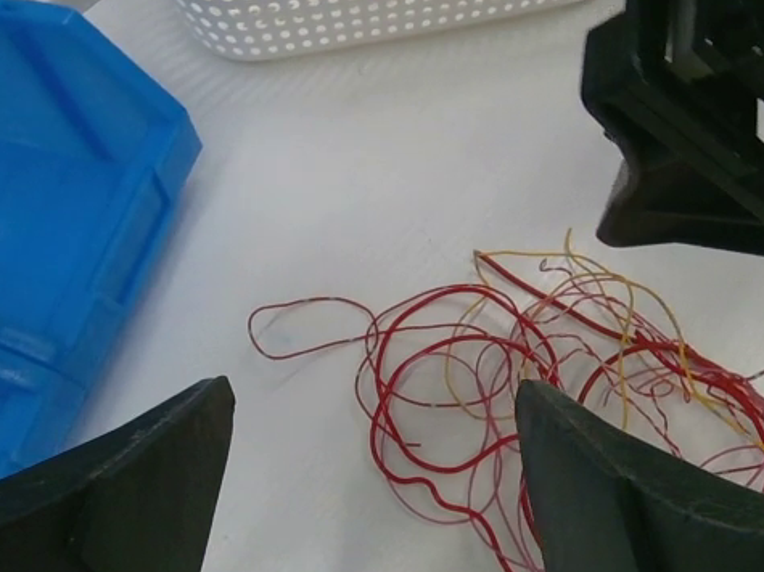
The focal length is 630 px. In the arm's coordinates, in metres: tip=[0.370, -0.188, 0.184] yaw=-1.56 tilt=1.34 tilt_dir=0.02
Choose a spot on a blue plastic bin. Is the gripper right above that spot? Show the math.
Blue plastic bin: pixel (36, 156)
Where the gripper would land: (403, 508)
Error right in the image: about -0.225 m
Error up in the image: about 0.210 m
Image right, in the arm's axes = (cos(yaw), sin(yaw)) = (cos(-1.56), sin(-1.56)) = (0.011, -1.000)
Image up, in the arm's axes = (-sin(yaw), cos(yaw)) = (1.000, 0.011)
Move = error right * image right + error up * image up = -0.225 * (0.011, -1.000) + 0.210 * (1.000, 0.011) = (0.208, 0.227) m
New position = tip + move = (0.370, -0.188) + (0.208, 0.227) = (0.578, 0.039) m
Length of the move = sqrt(0.208^2 + 0.227^2) = 0.308 m
Lined up (within 0.02 m)? 0.308 >= 0.02, so no
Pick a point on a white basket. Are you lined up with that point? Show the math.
White basket: pixel (258, 0)
Where the gripper would land: (403, 508)
Error right in the image: about -0.076 m
Error up in the image: about 0.265 m
Image right, in the arm's axes = (cos(yaw), sin(yaw)) = (cos(-1.56), sin(-1.56)) = (0.011, -1.000)
Image up, in the arm's axes = (-sin(yaw), cos(yaw)) = (1.000, 0.011)
Move = error right * image right + error up * image up = -0.076 * (0.011, -1.000) + 0.265 * (1.000, 0.011) = (0.264, 0.079) m
New position = tip + move = (0.370, -0.188) + (0.264, 0.079) = (0.634, -0.109) m
Length of the move = sqrt(0.264^2 + 0.079^2) = 0.276 m
Lined up (within 0.02 m)? 0.276 >= 0.02, so no
